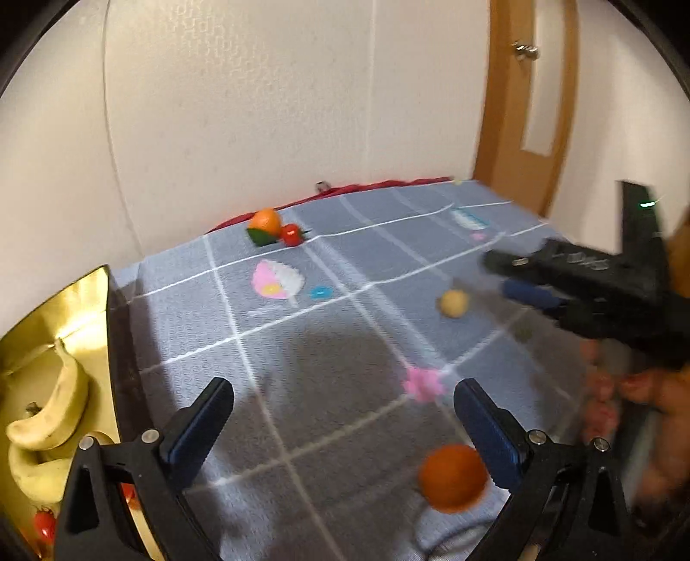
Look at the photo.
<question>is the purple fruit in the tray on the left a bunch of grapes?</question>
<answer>no, the main fruit in that tray is yellow bananas.</answer>
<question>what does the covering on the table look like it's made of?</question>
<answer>woven fabric</answer>
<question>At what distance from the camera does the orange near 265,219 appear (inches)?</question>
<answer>Maybe 11.0 inches.</answer>
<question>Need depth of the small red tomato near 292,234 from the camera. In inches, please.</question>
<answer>11.2 inches, roughly.</answer>
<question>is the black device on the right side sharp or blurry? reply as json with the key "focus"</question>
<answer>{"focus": "blurry"}</answer>
